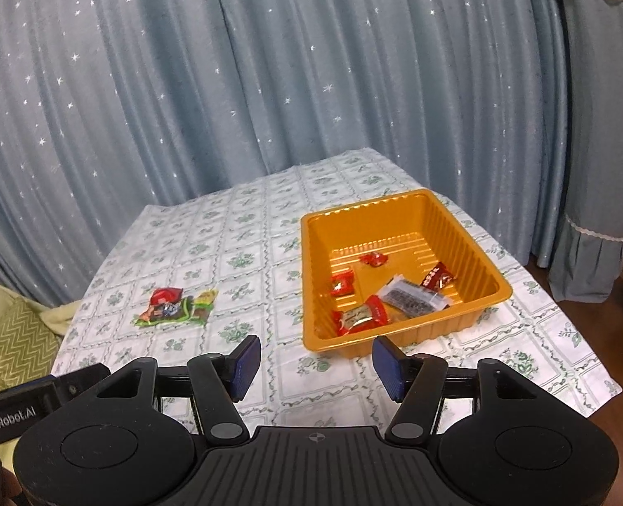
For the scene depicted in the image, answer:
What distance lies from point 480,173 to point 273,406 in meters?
1.223

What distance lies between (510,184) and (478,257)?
43.29 inches

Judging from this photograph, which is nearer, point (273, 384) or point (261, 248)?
point (273, 384)

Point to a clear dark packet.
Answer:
(412, 299)

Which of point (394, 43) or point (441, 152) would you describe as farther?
point (441, 152)

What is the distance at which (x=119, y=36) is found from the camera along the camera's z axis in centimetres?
64.0

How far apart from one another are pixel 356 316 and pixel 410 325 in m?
0.083

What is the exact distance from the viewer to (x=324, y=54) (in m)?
0.772

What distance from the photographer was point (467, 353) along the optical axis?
28.5 centimetres

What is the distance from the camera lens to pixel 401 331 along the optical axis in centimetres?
26.5

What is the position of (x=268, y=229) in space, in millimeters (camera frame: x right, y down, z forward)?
(-87, -47, 618)

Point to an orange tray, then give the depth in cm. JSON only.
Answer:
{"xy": [313, 271], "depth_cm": 38.1}

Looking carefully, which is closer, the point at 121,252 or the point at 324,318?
the point at 324,318

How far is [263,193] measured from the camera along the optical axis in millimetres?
808

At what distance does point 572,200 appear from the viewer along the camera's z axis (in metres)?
0.931

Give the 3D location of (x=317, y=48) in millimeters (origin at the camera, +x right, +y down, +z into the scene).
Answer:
(15, -598, 763)

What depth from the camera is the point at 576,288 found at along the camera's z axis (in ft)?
3.312

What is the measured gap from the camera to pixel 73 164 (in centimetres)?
80.9

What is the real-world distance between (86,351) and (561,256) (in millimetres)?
1672

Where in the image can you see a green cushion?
(16, 346)
